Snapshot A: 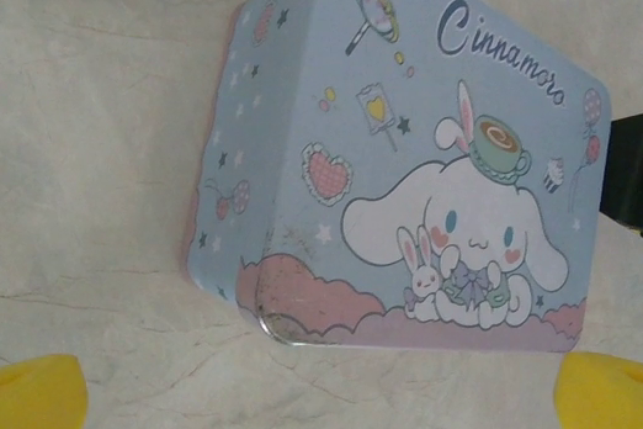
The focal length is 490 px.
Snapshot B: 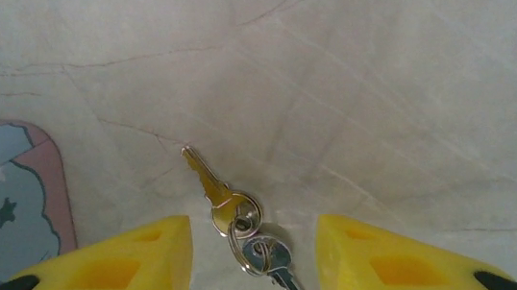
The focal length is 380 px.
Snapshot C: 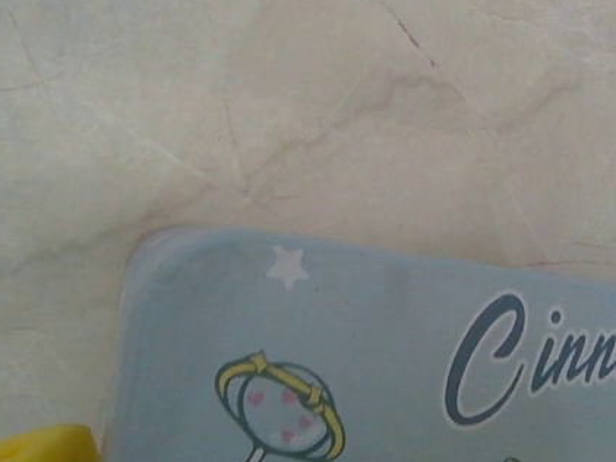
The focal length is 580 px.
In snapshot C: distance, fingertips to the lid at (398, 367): 16 mm.
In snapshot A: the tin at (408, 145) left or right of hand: Right.
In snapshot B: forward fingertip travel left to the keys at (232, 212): 11 mm.
